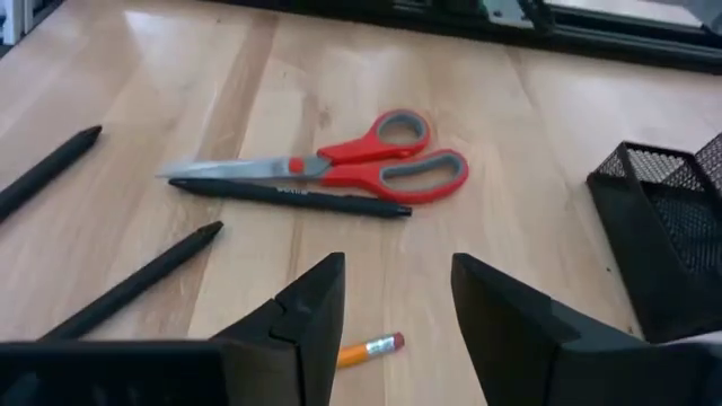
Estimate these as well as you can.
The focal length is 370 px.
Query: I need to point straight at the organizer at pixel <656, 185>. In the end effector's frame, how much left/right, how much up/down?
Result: In the gripper's own frame, pointing the fingers straight at the organizer at pixel <656, 185> calls for a shift of 20.9 centimeters to the right and 2.6 centimeters down.
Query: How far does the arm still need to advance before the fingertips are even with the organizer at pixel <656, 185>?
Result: 16.3 centimeters in the pointing direction.
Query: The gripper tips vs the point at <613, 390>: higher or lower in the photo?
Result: In the photo, the gripper tips appear higher than the point at <613, 390>.
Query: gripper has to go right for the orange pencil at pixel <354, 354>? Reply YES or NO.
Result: NO
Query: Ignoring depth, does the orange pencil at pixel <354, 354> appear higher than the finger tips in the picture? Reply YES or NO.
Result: NO.
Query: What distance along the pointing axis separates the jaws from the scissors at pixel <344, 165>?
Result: Close to 13.7 centimeters.
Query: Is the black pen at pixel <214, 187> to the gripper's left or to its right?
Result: Going by the photo, left.
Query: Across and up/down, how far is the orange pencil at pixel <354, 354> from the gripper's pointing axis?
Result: Move 1.4 centimeters to the left and 7.3 centimeters down.
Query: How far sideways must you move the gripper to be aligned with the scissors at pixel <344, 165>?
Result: Probably 2.3 centimeters to the left.
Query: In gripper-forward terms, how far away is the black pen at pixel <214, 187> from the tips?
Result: Close to 10.8 centimeters.
